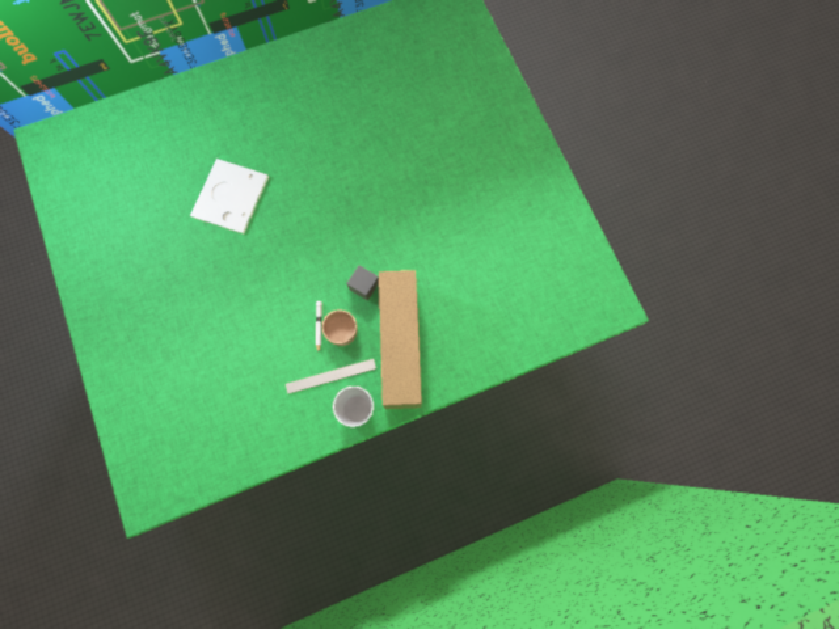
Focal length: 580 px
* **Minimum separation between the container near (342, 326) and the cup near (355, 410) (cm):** 8.2
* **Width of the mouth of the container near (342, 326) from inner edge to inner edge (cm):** 5.4
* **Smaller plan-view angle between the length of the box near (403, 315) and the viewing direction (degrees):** 4
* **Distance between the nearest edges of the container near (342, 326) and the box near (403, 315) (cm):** 4.3
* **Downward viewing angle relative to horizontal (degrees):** 76
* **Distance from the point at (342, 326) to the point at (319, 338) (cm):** 4.5
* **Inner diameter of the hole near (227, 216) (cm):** 2.1
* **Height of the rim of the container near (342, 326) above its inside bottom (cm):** 2.6
